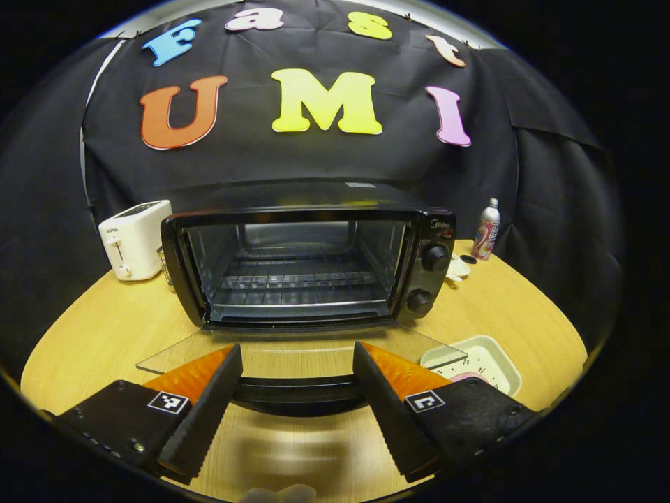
- In this picture, how far from the camera is the white toaster near column 133, row 237?
- Close to 28.9 cm.
- Tell me by how much the drink can near column 486, row 237 is farther from the camera than the dark handle near column 296, row 392.
- I'd say 36.1 cm.
- Which is nearest the camera out of point column 378, row 188 and point column 444, row 284?
- Point column 378, row 188, I think.
- What's the distance to point column 211, row 180 from the camera position?
- The depth is 52.4 cm.
- From this vantage point, how far off is point column 426, row 386?
- Roughly 8.4 cm from the viewpoint.
- For this photo, is point column 369, row 121 or point column 329, row 242 closer to the camera?
- I'd say point column 329, row 242.
- What is the depth value of point column 206, row 158?
- Approximately 49.6 cm.
